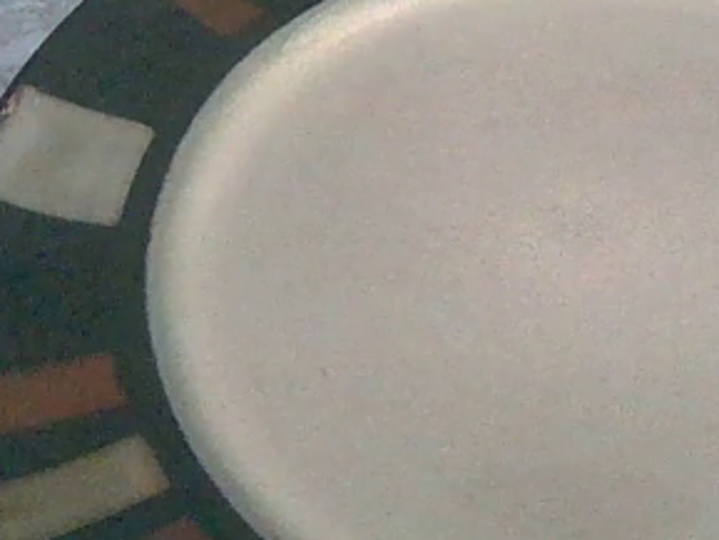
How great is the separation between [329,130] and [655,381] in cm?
8.3

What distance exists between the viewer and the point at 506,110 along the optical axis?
204 mm

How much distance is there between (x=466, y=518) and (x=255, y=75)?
0.104 metres

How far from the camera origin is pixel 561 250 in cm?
18.4

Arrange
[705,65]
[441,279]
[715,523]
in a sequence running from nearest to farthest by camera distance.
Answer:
[715,523] → [441,279] → [705,65]

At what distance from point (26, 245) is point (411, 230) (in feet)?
0.228

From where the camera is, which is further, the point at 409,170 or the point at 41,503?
the point at 409,170

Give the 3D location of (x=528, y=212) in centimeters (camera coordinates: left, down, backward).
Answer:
(-3.3, -1.1, -18.9)

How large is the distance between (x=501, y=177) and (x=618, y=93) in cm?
3.4

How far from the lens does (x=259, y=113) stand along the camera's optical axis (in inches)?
8.05

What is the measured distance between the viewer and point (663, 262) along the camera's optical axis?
18.0 centimetres

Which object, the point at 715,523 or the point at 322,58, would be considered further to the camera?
the point at 322,58

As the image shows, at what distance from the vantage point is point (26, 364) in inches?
6.44

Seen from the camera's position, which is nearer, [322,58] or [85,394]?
[85,394]

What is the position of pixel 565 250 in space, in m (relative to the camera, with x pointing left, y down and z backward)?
(-0.039, -0.004, -0.184)

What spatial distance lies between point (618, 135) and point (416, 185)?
0.143 ft

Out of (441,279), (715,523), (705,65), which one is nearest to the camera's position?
(715,523)

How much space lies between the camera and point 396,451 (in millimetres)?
164

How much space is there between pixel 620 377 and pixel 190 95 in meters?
0.103

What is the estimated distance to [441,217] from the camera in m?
0.190

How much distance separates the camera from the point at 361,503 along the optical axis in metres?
0.158

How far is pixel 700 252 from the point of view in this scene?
180mm

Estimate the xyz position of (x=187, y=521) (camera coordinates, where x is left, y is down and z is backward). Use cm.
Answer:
(2.5, 3.7, -15.1)
